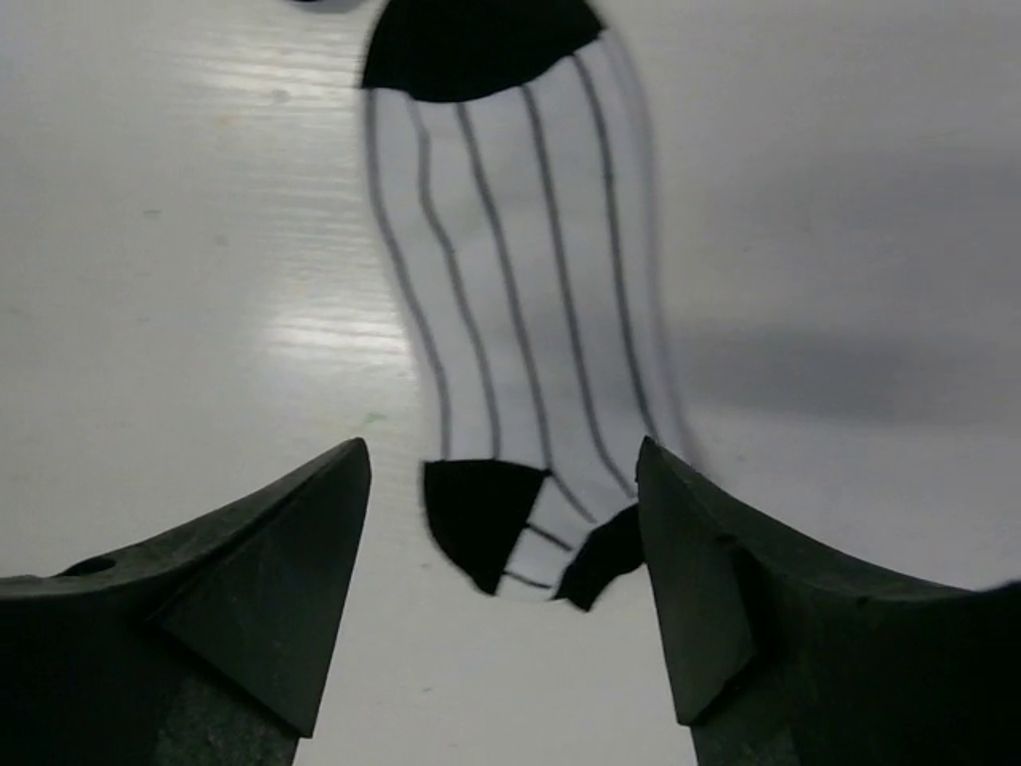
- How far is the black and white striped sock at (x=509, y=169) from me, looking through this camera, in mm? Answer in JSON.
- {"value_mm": 190}
